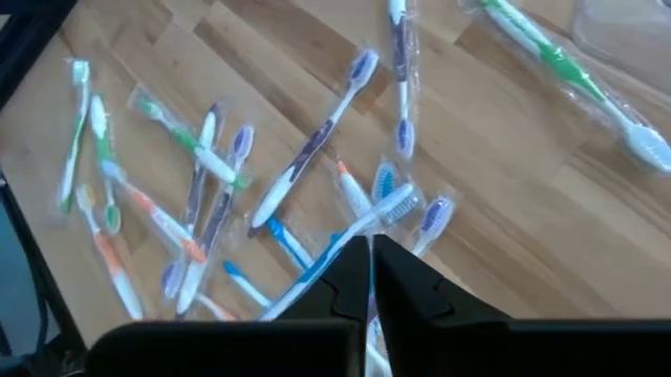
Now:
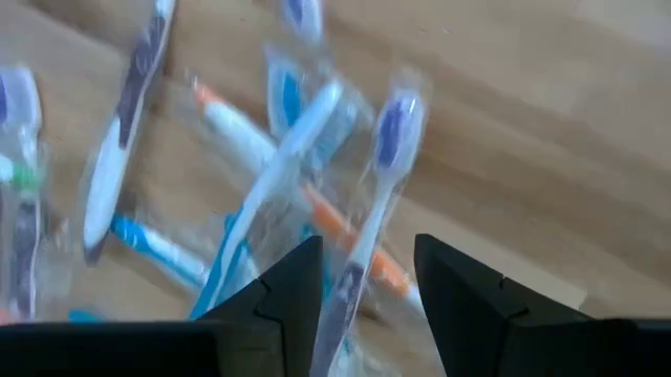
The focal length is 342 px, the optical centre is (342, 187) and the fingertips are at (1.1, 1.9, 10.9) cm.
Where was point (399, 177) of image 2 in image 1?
[431, 239]
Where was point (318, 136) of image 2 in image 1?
[395, 206]
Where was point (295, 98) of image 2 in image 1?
[389, 184]
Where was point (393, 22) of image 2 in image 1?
[450, 160]
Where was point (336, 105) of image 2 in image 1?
[409, 194]
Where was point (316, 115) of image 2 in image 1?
[397, 196]
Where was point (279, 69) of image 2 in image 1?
[384, 167]
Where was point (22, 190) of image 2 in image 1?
[229, 187]
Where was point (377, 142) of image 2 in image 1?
[424, 218]
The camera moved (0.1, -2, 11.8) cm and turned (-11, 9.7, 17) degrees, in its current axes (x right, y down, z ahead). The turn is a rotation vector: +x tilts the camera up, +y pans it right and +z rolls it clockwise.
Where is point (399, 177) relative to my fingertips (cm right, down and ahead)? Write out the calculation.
Same point in image 1: (431, 239)
Lens distortion: small
With the camera's turn undone = (431, 239) rotated by (11, -9.7, -17) degrees = (373, 154)
Shift in x = 373 - 399 = -26 px
Pixels from centre = 373 - 342 = 31 px
Depth = (focal length · move right - pixels from centre · move ahead) / shift = (342 · 0.1 - 31 · 11.8) / (-26) = (34.2 - 365.8) / (-26) = -331.6 / (-26) = 12.8 cm
Right of the camera = (x - centre x) · depth / focal length = (399 - 342) · 12.8 / 342 = 2.1 cm
Down from the camera = (y - centre y) · depth / focal length = (177 - 187) · 12.8 / 342 = -0.4 cm
Offset = (right, down, depth) - fingertips = (2.1, -0.4, 12.8) - (1.1, 1.9, 10.9) = (1.0, -2.3, 1.9) cm
Between the fingers? no
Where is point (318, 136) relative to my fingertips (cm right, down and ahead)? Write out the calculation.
Same point in image 1: (395, 206)
Lens distortion: small
With the camera's turn undone = (395, 206) rotated by (11, -9.7, -17) degrees = (331, 133)
Shift in x = 331 - 318 = 13 px
Pixels from centre = 331 - 342 = -11 px
Depth = (focal length · move right - pixels from centre · move ahead) / shift = (342 · 0.1 - (-11) · 11.8) / 13 = (34.2 - (-129.8)) / 13 = 164 / 13 = 12.6 cm
Right of the camera = (x - centre x) · depth / focal length = (318 - 342) · 12.6 / 342 = -0.9 cm
Down from the camera = (y - centre y) · depth / focal length = (136 - 187) · 12.6 / 342 = -1.9 cm
Offset = (right, down, depth) - fingertips = (-0.9, -1.9, 12.6) - (1.1, 1.9, 10.9) = (-2.0, -3.8, 1.7) cm
Between the fingers? no
